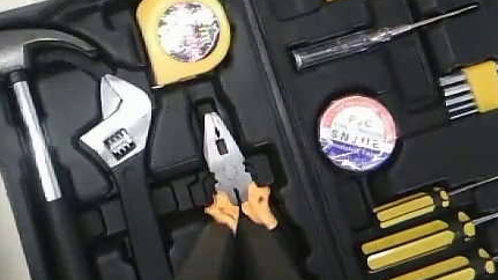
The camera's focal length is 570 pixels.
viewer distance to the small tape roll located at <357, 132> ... 37.3 centimeters
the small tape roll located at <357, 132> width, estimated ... 5.1 centimeters
